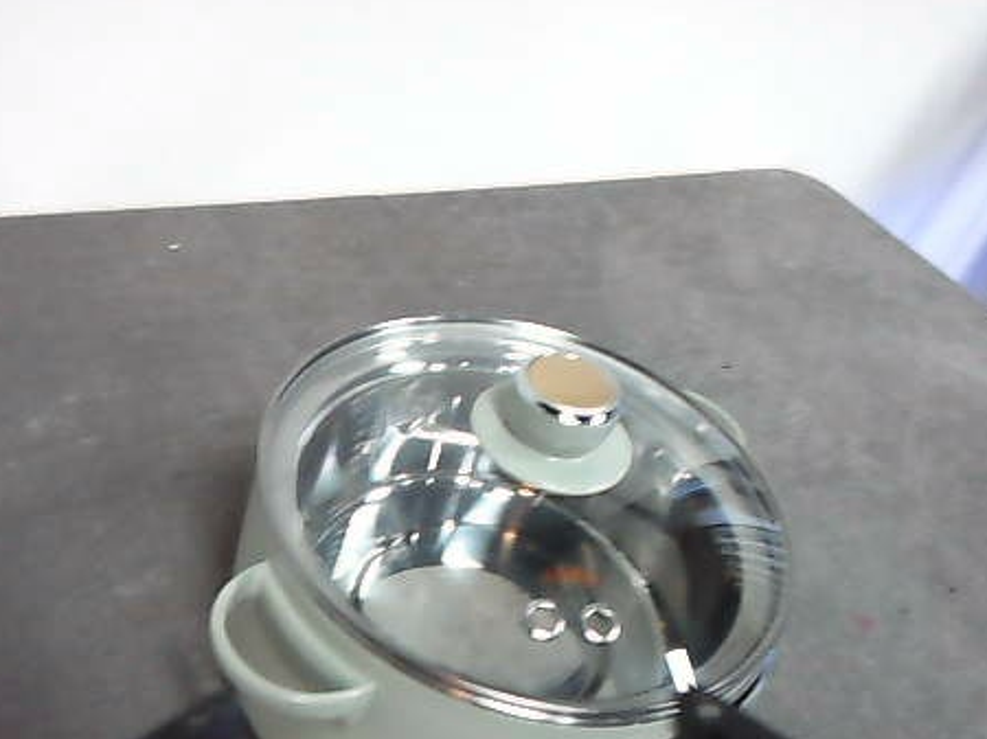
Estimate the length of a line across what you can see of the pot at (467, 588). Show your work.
Actual size ≈ 22.3 cm
Edges: (244, 528), (767, 670)
Size in the image = √((767 − 244)² + (670 − 528)²) = 542 px
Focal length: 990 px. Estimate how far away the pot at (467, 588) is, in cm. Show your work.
Depth = focal length × actual size ÷ size in the image = 990 × 22.3 ÷ 542 = 40.7 cm
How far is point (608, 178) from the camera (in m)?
1.024
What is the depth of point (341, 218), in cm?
83.1
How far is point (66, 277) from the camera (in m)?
0.695
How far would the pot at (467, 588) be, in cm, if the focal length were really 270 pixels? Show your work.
Depth = focal length × actual size ÷ size in the image = 270 × 22.3 ÷ 542 = 11.1 cm
